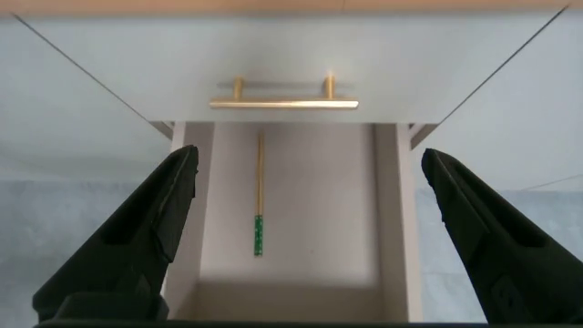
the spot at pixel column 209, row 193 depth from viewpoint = 577 millimetres
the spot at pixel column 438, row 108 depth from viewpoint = 415 millimetres
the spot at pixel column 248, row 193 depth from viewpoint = 582 millimetres
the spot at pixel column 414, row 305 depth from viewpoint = 388 millimetres
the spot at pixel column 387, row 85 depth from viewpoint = 355 millimetres
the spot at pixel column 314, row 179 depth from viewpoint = 580 millimetres
